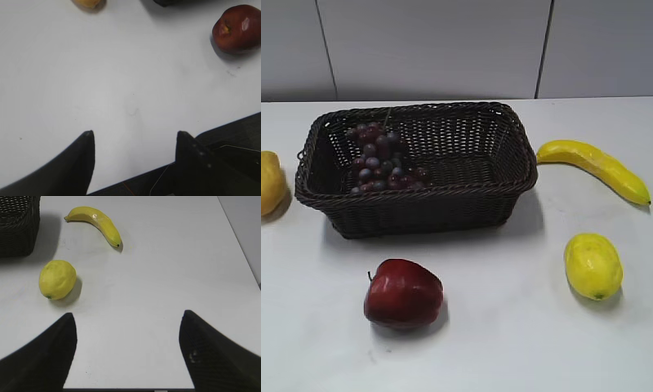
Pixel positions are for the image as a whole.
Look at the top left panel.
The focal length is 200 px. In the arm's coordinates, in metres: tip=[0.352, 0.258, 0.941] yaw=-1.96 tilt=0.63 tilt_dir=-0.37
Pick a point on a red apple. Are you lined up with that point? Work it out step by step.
Red apple: at (238, 28)
Where the gripper would land if it went straight down: (133, 144)
Offset right in the picture ≈ 0.142 m
Offset up in the picture ≈ 0.157 m
Picture right, in the arm's axes = (cos(yaw), sin(yaw)) = (cos(-1.96), sin(-1.96)) = (-0.379, -0.925)
Picture up, in the arm's axes = (-sin(yaw), cos(yaw)) = (0.925, -0.379)
Move = offset right * picture right + offset up * picture up = 0.142 * (-0.379, -0.925) + 0.157 * (0.925, -0.379) = (0.091, -0.191) m
New position = tip + move = (0.352, 0.258) + (0.091, -0.191) = (0.443, 0.067) m
Length of the move = sqrt(0.091^2 + (-0.191)^2) = 0.212 m
Lined up (within 0.02 m)? 0.212 >= 0.02, so no
